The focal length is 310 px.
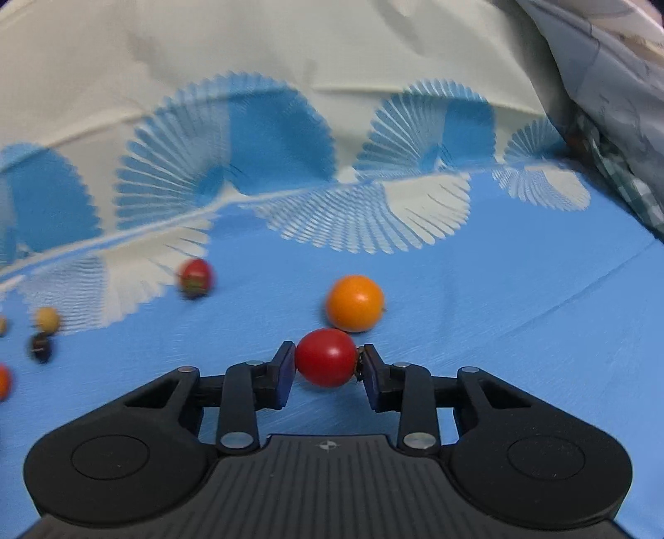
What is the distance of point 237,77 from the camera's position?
10.69 inches

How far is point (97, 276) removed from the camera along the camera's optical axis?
24.8 cm

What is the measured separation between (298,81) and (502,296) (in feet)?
0.98

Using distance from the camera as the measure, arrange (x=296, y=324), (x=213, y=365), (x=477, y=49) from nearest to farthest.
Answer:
1. (x=213, y=365)
2. (x=296, y=324)
3. (x=477, y=49)

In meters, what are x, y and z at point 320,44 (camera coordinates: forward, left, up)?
(0.281, 0.010, 0.267)

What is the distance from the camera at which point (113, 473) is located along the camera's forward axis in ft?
0.13

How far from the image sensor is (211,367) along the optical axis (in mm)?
184

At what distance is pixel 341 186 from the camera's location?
35.4 centimetres

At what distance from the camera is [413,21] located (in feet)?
0.97

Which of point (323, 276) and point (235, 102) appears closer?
point (323, 276)

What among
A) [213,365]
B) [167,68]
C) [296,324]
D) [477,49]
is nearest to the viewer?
[213,365]

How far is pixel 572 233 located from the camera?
0.944 ft

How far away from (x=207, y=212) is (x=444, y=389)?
0.31 meters

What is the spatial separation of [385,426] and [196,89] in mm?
348

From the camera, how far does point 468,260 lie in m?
0.26

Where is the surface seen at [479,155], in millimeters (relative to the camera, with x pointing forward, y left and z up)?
(434, -243, 199)

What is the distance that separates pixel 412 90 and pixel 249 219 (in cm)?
26.8

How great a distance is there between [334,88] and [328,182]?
0.12 m

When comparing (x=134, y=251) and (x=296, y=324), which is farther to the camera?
(x=134, y=251)

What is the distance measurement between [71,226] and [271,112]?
0.27 metres

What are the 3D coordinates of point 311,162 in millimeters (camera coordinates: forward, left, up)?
(347, 21, 135)

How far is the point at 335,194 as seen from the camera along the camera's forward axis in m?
0.34

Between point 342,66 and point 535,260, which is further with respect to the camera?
point 342,66
